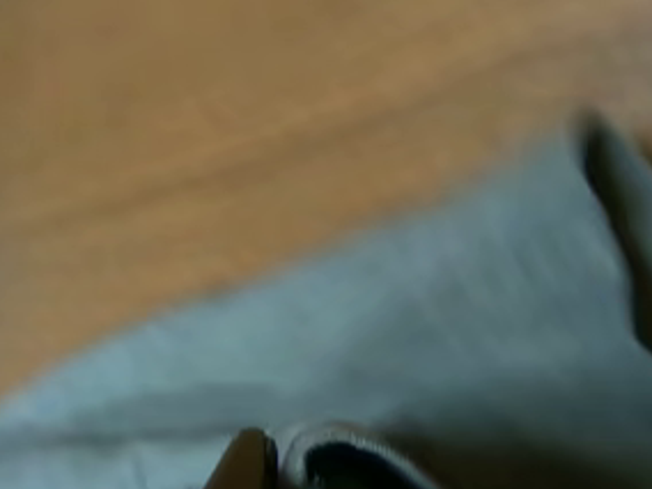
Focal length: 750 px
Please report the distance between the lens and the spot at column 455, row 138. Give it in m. 0.194 metres
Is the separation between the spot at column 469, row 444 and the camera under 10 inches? Yes
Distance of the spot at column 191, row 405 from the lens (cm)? 26.0 centimetres
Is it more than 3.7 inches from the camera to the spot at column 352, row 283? Yes
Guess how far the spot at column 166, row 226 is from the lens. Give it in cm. 29.5 centimetres
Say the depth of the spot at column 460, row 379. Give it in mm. 189 millimetres
